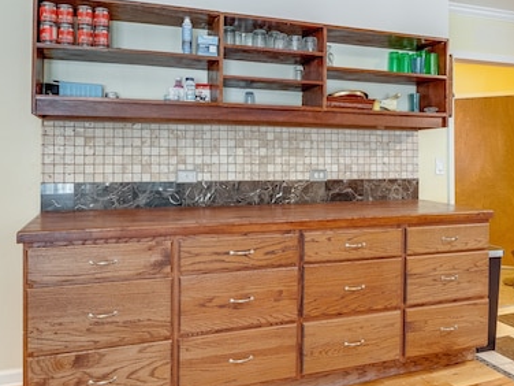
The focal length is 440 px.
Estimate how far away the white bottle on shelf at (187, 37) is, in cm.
245.1
